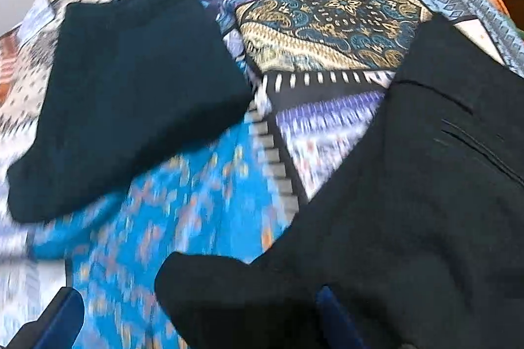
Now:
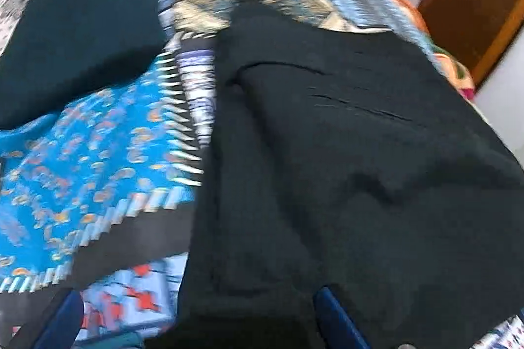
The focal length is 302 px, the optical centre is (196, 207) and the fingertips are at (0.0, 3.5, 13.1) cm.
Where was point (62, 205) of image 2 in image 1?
[151, 324]
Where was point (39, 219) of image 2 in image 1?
[125, 337]
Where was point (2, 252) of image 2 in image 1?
out of view
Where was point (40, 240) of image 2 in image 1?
out of view
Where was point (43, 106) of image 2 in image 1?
[104, 184]
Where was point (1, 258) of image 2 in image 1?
out of view
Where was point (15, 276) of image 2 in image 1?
out of view
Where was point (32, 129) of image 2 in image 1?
[94, 218]
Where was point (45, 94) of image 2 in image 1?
[103, 171]
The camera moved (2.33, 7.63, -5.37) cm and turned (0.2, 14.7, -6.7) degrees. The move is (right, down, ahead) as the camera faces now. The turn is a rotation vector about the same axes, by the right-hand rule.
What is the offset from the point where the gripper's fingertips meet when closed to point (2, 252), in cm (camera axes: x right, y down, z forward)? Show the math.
Same point in image 1: out of view, so can't triangulate
Depth ≈ 22.4 cm
Right of the camera ≈ -17.2 cm
Down from the camera ≈ 4.0 cm
From the fingertips = (right, down, depth) - fingertips = (-17.2, 4.0, 22.4) - (0.0, 3.5, 13.1) = (-17.2, 0.5, 9.3) cm
Between the fingers? no
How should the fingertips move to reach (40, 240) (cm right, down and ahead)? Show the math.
Same point in image 1: out of view, so can't triangulate
Depth ≈ 22.9 cm
Right of the camera ≈ -13.2 cm
Down from the camera ≈ 2.7 cm
From the fingertips = (right, down, depth) - fingertips = (-13.2, 2.7, 22.9) - (0.0, 3.5, 13.1) = (-13.2, -0.8, 9.8) cm
Between the fingers? no
